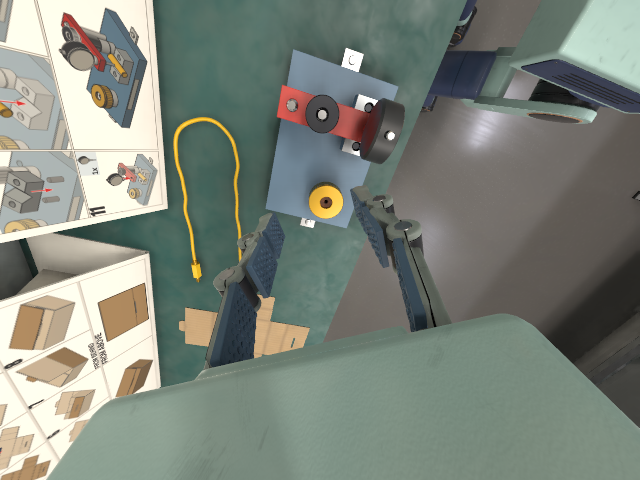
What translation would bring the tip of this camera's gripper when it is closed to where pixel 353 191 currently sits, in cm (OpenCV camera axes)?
(2.7, -2.5, 0.2)

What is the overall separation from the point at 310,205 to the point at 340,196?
43mm

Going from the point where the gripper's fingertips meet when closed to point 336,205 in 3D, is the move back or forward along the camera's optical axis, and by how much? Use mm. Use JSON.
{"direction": "forward", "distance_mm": 147}

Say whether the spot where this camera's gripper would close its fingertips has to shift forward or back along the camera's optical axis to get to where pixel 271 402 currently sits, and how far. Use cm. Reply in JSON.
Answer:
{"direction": "back", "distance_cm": 12.9}

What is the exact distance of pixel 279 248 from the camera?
17.4 centimetres

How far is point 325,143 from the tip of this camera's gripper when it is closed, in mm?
184

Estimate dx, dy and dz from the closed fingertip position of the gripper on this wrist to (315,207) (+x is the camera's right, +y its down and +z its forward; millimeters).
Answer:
(-4, -34, 147)

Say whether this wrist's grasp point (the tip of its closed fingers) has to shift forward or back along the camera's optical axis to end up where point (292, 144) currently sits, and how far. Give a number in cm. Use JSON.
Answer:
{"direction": "forward", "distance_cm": 14.0}

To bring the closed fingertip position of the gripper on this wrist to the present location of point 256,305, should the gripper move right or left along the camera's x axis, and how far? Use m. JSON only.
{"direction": "left", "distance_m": 0.033}

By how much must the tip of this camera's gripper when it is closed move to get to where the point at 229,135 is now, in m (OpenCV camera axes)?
(-0.122, -0.133, 0.147)

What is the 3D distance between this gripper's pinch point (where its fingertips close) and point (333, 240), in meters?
0.24

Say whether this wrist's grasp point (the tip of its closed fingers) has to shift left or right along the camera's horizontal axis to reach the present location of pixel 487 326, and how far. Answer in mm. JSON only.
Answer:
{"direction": "right", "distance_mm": 32}

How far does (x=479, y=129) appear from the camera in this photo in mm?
1066

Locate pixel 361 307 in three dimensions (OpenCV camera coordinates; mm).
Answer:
(287, 466, 1588)

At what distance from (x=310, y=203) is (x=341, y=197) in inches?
1.69

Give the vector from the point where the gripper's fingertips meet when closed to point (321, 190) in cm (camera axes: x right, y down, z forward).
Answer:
(0.4, -5.5, 13.6)

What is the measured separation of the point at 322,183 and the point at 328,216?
46mm

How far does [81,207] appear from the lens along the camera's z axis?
271mm

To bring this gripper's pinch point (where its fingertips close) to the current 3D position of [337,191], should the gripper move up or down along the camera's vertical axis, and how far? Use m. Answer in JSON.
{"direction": "up", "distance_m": 0.054}

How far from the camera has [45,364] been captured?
338mm
